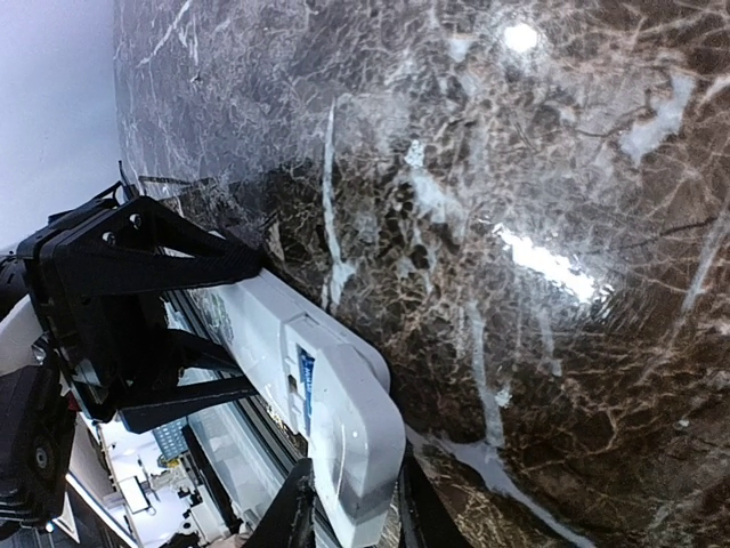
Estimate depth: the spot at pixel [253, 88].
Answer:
~127 mm
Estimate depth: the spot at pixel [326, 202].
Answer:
~110 mm
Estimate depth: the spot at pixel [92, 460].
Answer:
~2867 mm
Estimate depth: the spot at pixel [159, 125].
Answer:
~265 mm
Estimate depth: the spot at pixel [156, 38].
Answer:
~226 mm
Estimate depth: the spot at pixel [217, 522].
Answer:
~806 mm
